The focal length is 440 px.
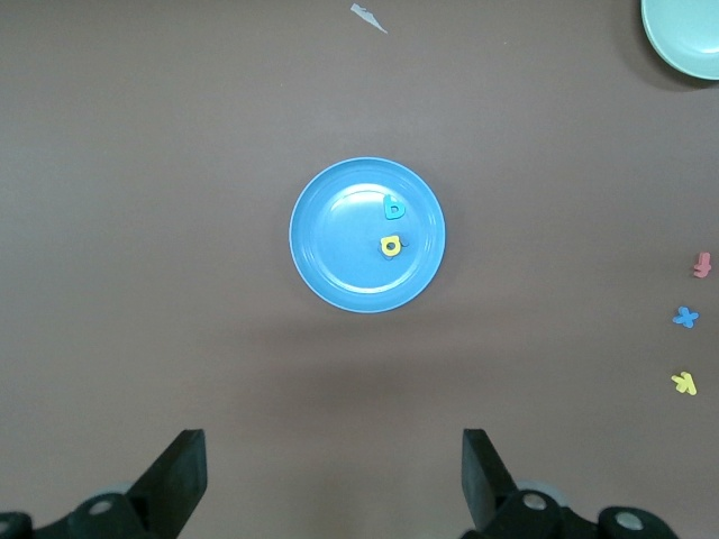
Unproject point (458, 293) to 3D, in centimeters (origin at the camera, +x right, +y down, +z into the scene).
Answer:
(12.8, 2.6, 58.3)

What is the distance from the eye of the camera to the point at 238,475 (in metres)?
0.63

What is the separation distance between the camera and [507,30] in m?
0.54

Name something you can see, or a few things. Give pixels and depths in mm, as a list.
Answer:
- blue plate (338, 236): 570 mm

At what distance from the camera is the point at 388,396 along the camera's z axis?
604 mm

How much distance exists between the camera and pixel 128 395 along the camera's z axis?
2.011ft

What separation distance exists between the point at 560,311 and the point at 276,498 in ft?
1.57

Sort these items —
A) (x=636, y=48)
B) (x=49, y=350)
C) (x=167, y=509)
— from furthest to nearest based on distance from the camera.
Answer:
(x=49, y=350)
(x=636, y=48)
(x=167, y=509)

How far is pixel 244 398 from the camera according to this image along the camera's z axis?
0.61 meters

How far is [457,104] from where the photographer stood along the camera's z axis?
1.805ft

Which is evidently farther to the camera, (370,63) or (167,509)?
(370,63)

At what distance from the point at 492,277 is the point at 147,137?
489 millimetres

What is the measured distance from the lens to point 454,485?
620mm

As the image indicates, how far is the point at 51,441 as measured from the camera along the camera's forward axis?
625 mm

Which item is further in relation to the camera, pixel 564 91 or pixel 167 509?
pixel 564 91

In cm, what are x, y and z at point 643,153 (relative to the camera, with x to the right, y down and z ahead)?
(35.9, -15.5, 55.3)

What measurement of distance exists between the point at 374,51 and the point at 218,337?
428 millimetres

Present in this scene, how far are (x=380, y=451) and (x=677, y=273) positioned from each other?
0.47 metres
